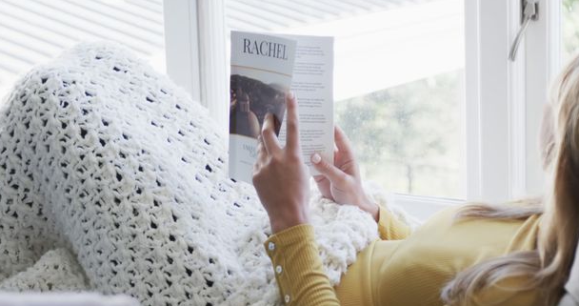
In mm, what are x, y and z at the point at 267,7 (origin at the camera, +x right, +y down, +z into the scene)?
(-50, -327, 2591)

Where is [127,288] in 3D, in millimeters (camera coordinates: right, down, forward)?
(-251, 210, 1791)

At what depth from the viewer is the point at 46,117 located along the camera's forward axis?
188cm

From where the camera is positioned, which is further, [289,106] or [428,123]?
[428,123]

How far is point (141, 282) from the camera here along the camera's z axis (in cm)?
178

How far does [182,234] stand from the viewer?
180 centimetres

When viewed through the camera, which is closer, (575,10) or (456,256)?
(456,256)

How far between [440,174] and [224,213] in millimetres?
580

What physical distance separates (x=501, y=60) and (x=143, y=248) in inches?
31.6

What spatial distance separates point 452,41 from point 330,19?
1.09 ft

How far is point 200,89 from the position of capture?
2.72 meters

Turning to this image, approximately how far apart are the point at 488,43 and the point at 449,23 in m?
0.11

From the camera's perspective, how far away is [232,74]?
6.05 ft

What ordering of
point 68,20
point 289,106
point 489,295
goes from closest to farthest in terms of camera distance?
point 489,295, point 289,106, point 68,20

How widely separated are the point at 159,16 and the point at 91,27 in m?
0.22

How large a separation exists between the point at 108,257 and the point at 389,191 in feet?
2.41

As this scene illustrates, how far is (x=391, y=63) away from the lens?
2.36 m

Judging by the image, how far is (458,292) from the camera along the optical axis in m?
1.49

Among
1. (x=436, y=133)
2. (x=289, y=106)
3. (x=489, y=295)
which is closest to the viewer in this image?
(x=489, y=295)

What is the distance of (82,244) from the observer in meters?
1.85

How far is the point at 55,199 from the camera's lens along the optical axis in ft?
6.17

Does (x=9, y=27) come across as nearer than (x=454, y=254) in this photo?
No

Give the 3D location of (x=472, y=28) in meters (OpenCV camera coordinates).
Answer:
(0.36, -0.24, 2.22)
